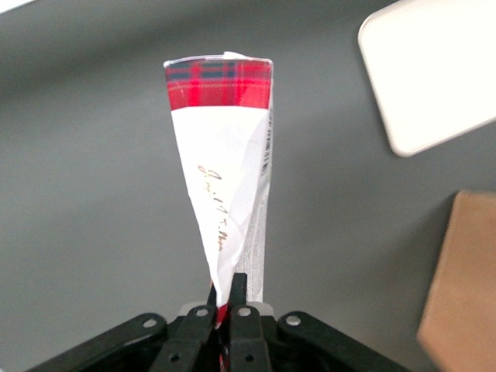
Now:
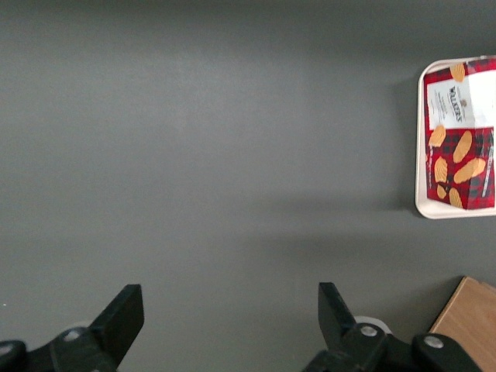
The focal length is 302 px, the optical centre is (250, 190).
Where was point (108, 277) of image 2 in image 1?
[155, 299]
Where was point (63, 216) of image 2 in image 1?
[98, 263]
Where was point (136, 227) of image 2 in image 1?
[162, 251]
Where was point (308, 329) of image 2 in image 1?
[336, 284]
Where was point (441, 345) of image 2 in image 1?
on the gripper
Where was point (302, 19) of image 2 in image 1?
[237, 23]
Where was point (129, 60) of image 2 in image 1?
[102, 114]
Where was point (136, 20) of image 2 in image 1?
[95, 77]
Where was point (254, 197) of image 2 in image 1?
hidden
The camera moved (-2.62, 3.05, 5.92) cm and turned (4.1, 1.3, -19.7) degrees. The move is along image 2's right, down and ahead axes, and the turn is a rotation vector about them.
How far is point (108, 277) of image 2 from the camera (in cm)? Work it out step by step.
Same point in image 1: (155, 299)
Lens distortion: small
Corrected for the turn = (155, 299) rotated by (-4.1, -1.3, 19.7) degrees = (109, 283)
Shift in y = 283 - 277 = 6 px, too small to triangulate
Depth by eye ≈ 57.8 cm
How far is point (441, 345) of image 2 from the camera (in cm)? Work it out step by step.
Same point in image 1: it moves with the camera, so can't triangulate
Depth by eye ≈ 9.2 cm
